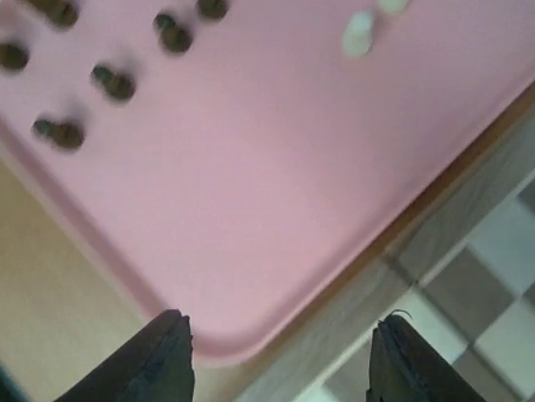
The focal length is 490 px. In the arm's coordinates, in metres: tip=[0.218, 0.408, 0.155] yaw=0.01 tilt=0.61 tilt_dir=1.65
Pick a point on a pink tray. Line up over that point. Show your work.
Pink tray: pixel (262, 155)
Spot straight below the gripper: (301, 286)
Error right in the image ≈ -0.019 m
Error up in the image ≈ 0.063 m
Image right, in the arm's axes = (cos(yaw), sin(yaw)) = (cos(0.01), sin(0.01)) = (1.000, 0.010)
Image up, in the arm's axes = (-sin(yaw), cos(yaw)) = (-0.010, 1.000)
Move = error right × image right + error up × image up = -0.019 × (1.000, 0.010) + 0.063 × (-0.010, 1.000) = (-0.020, 0.063) m
Goal = tip + move = (0.218, 0.408) + (-0.020, 0.063) = (0.198, 0.471) m
Distance to move = √((-0.020)² + 0.063²) = 0.066 m
Lined up before the move (within 0.02 m)? 0.066 ≥ 0.02, so no
